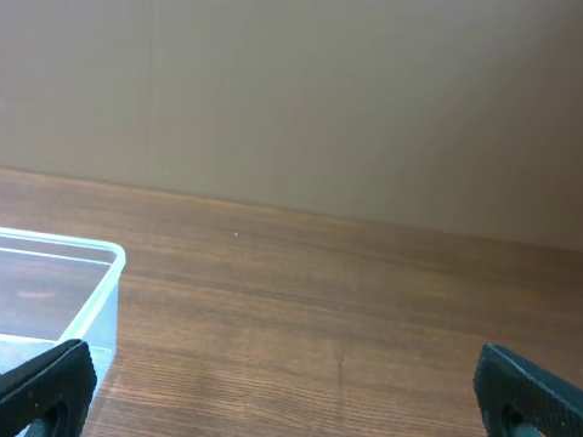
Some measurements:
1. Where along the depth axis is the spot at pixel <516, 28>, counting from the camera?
It's 20.5in away.
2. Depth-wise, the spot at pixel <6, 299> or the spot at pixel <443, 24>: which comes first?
The spot at pixel <6, 299> is nearer the lens.
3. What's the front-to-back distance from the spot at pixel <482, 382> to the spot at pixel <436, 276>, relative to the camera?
My estimate is 16.9in.
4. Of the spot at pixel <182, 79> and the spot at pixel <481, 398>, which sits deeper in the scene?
It would be the spot at pixel <182, 79>.
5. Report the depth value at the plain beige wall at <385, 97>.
Roughly 22.2in.
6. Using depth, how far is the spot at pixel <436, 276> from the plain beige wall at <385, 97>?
That's roughly 10.2in.
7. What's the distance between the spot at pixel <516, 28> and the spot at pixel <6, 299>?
~25.5in
